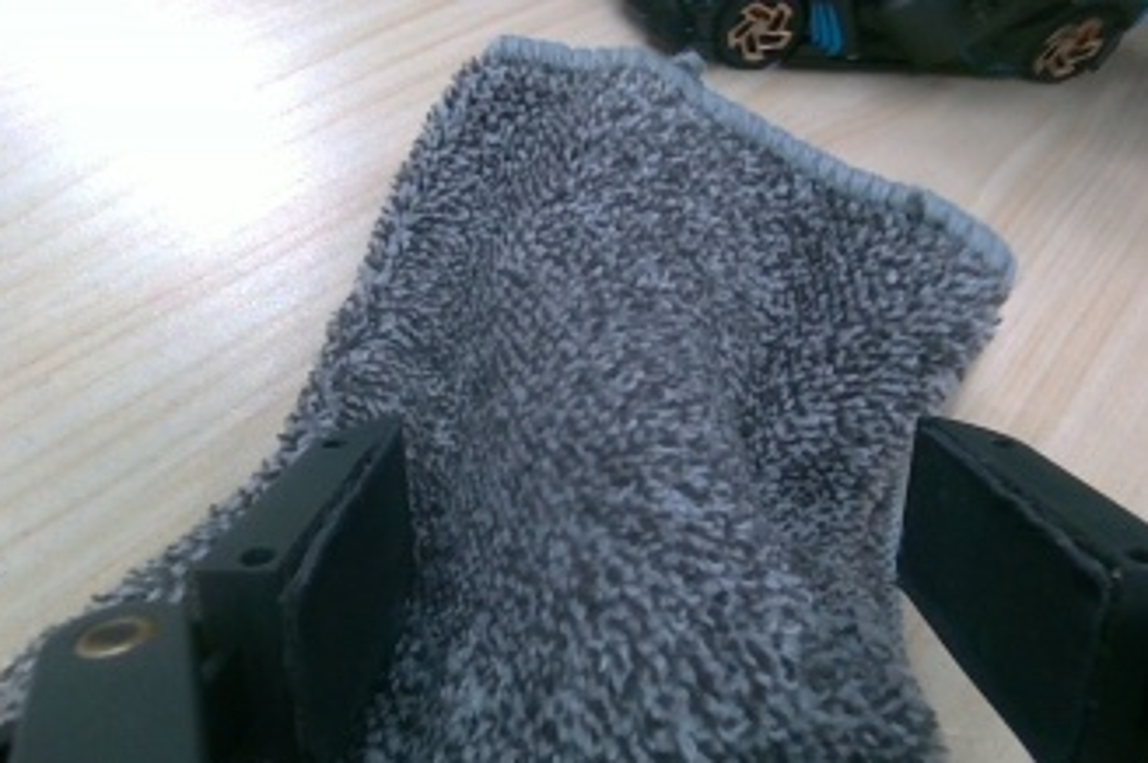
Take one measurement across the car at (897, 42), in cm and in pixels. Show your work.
Actual size ≈ 12.0 cm
Opposite edges: (673, 42), (1118, 42)
Size in pixels = 1118 - 673 = 445 px
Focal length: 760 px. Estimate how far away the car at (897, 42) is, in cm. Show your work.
Depth = focal length × actual size / size in pixels = 760 × 12.0 / 445 = 20.5 cm
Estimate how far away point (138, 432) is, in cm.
12.3
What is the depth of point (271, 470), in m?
0.11
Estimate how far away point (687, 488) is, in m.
0.09
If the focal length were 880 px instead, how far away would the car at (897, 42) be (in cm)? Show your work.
Depth = focal length × actual size / size in pixels = 880 × 12.0 / 445 = 23.7 cm
